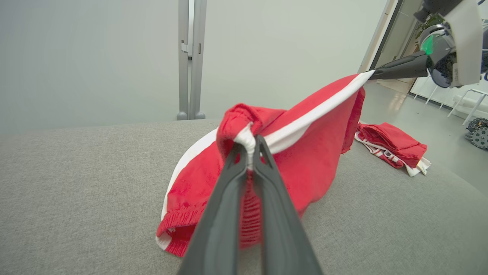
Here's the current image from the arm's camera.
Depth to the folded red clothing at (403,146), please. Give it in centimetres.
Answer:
The depth is 44.8cm.
